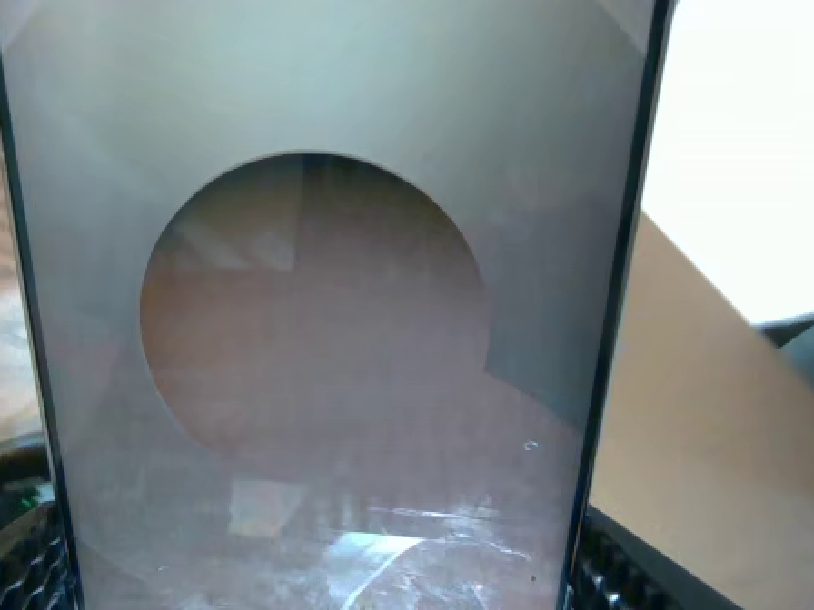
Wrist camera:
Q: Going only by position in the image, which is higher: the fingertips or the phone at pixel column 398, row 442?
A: the phone at pixel column 398, row 442
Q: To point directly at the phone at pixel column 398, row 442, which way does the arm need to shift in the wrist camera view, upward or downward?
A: up
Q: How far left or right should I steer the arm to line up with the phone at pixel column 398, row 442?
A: right by 10 millimeters
